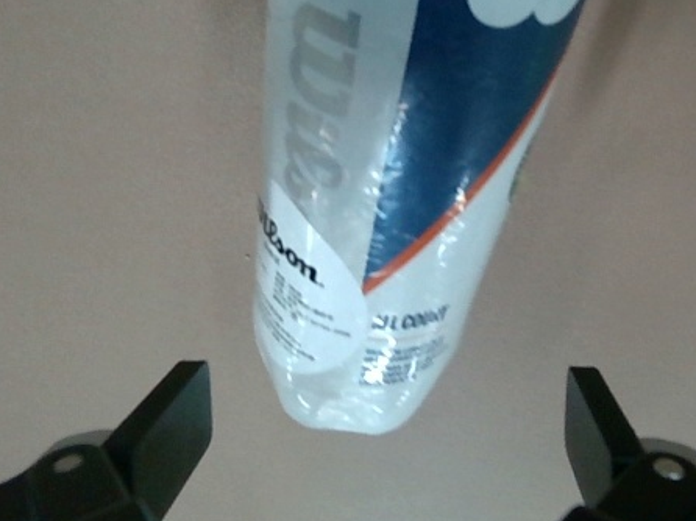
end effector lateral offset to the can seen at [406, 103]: 6 mm to the right
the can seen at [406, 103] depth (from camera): 125 mm
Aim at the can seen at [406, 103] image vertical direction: up
